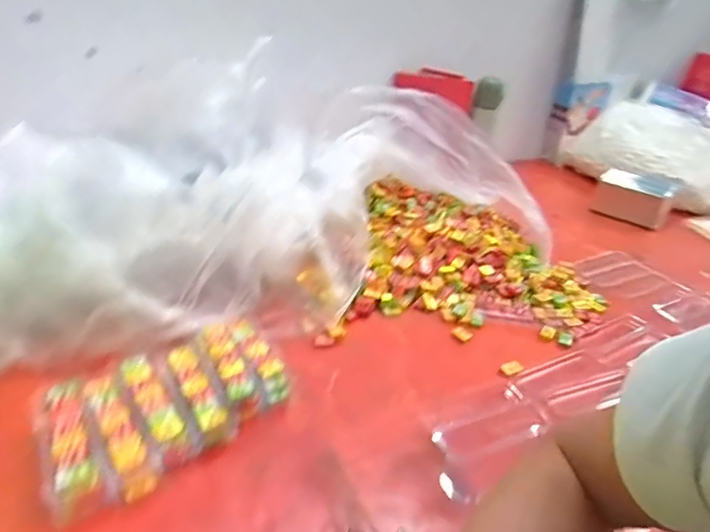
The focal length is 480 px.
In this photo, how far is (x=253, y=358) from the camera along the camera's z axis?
21.20 inches

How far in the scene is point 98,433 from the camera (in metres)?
0.431

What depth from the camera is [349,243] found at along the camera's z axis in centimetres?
72.8

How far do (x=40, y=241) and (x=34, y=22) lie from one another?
46.5 cm

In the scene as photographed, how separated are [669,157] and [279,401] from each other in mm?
1092

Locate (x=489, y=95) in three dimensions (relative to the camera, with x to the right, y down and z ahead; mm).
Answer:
(294, -373, 1044)

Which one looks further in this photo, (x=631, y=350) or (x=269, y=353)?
(x=631, y=350)

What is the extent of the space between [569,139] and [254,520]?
4.039ft

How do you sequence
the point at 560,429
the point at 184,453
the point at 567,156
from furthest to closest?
1. the point at 567,156
2. the point at 184,453
3. the point at 560,429

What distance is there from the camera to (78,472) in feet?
1.307

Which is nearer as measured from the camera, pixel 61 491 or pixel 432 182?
pixel 61 491

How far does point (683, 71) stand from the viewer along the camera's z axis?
1425 mm

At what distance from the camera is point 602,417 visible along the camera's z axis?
347 millimetres

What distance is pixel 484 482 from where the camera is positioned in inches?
18.00

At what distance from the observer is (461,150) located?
0.924 m

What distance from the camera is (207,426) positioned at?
0.457 metres

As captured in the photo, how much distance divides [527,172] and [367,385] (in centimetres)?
96.6

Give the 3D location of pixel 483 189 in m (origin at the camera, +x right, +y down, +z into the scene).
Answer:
(0.260, -0.155, 0.966)

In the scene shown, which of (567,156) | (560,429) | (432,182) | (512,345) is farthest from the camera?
(567,156)

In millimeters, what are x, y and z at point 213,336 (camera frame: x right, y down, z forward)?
(-167, 83, 560)

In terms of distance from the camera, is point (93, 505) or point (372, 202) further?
point (372, 202)

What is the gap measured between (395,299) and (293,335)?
17.3 cm

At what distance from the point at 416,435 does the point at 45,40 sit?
0.848m
